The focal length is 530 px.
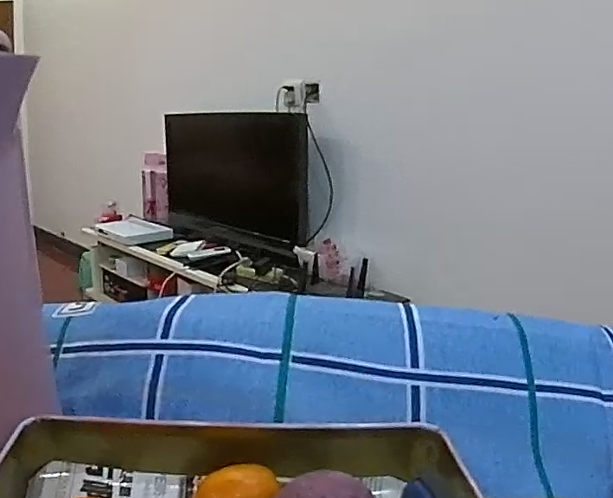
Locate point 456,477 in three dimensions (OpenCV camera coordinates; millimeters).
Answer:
(70, 95, 211)

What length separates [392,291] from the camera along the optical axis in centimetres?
169.6

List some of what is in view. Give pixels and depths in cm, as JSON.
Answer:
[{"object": "low white stand", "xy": [193, 266], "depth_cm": 181.0}]

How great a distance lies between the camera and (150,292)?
2066 millimetres

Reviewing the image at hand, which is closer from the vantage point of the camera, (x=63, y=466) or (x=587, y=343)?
(x=63, y=466)

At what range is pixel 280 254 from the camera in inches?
68.97

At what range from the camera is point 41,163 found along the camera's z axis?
3.654m

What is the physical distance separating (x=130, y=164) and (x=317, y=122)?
1337 mm

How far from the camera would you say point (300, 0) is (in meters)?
1.777

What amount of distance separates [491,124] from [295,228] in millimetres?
735

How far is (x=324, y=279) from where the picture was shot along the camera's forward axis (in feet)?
5.283

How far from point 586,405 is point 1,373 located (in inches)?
13.21

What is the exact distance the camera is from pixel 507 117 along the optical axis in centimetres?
135.8

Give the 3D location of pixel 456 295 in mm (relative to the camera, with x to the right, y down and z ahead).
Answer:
(451, 123, 1531)

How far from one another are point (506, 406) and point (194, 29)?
2.258m

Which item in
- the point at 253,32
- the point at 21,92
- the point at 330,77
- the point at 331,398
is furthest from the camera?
the point at 253,32

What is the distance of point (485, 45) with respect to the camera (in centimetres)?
136.4

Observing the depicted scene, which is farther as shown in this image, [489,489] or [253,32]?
[253,32]
